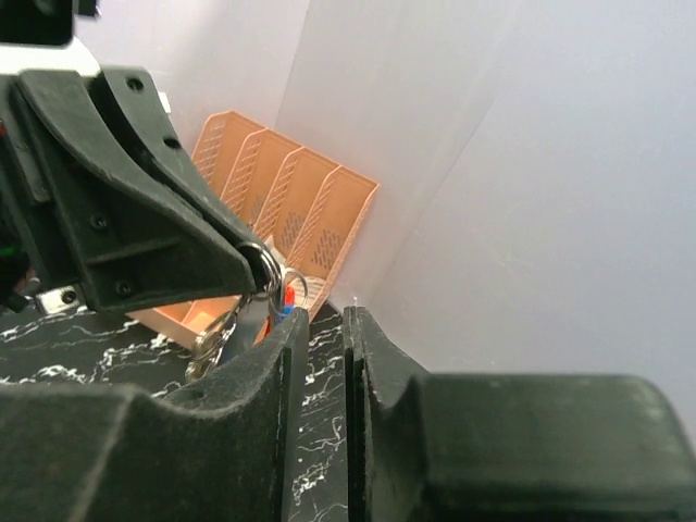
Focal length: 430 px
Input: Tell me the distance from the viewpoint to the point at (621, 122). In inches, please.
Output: It's roughly 22.6in from the lens.
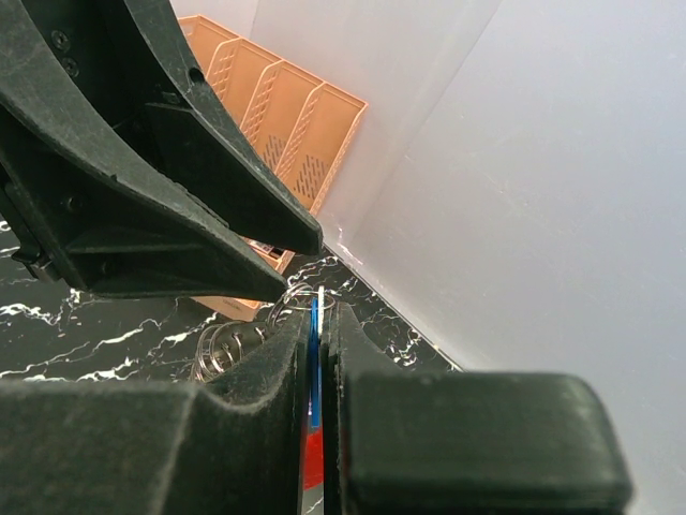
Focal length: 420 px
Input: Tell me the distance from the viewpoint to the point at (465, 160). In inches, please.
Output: It's roughly 26.2in from the lens.
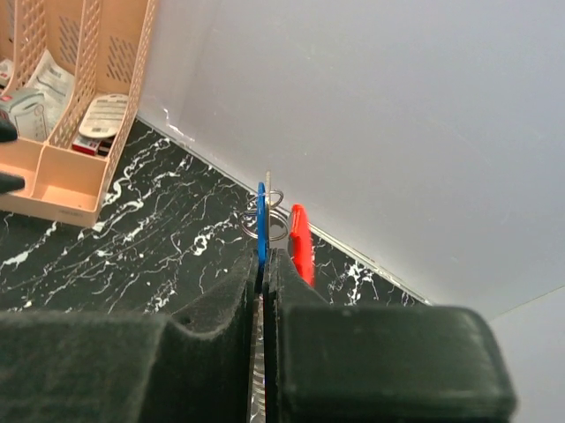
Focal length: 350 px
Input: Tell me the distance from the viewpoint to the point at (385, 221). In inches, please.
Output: It's roughly 27.6in from the lens.
